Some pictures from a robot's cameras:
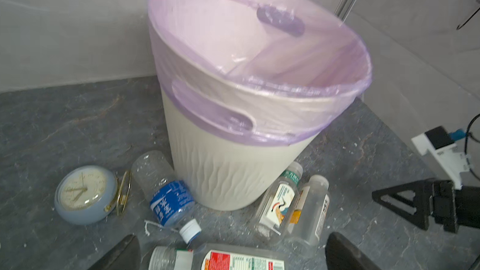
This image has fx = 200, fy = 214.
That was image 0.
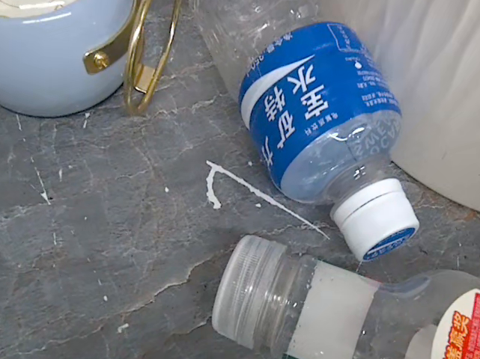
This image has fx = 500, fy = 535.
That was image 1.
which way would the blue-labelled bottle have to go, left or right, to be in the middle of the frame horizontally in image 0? right
